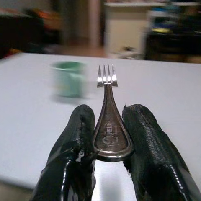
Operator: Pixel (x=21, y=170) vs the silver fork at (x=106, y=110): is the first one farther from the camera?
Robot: Yes
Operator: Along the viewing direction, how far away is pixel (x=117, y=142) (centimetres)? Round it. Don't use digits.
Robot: Eight centimetres
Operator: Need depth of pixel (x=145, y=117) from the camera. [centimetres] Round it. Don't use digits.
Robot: Eight centimetres
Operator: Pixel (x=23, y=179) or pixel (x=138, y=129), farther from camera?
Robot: Pixel (x=23, y=179)
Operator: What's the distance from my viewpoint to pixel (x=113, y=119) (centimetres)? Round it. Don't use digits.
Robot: Nine centimetres
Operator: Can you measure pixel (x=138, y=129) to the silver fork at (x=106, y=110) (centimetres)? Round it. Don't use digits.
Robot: Three centimetres
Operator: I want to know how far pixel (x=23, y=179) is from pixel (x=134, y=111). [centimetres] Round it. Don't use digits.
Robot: Twenty-two centimetres
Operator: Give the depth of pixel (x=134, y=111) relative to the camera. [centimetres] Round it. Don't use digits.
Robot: Eight centimetres
